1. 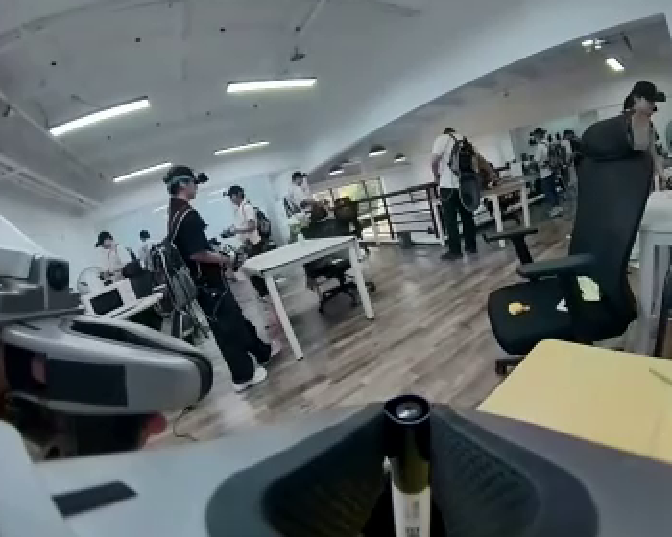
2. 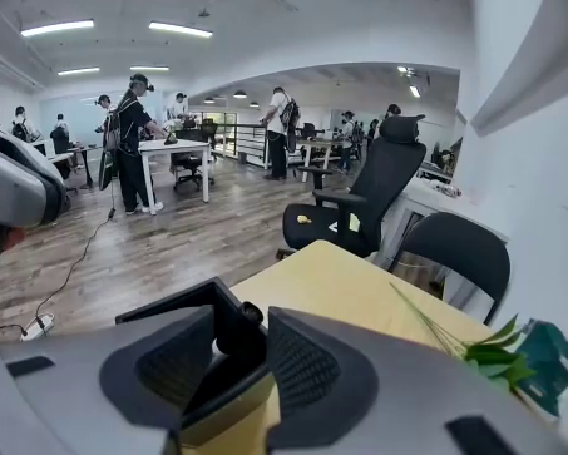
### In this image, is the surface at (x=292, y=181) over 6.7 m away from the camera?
no

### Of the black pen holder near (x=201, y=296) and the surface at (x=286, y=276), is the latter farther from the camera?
yes

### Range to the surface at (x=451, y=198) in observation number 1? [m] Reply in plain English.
About 3.35 m.

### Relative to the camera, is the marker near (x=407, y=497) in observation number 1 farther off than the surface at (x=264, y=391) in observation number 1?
no

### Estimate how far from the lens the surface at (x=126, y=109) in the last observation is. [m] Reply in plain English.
Around 1.30 m.

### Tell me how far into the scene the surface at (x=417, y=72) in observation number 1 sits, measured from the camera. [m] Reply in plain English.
I'd estimate 3.51 m.

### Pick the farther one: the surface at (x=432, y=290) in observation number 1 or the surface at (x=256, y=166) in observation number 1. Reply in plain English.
The surface at (x=256, y=166) in observation number 1 is further.

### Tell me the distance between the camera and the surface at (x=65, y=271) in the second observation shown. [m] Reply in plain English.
Looks like 0.91 m.

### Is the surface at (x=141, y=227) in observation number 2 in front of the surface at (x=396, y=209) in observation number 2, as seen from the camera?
no

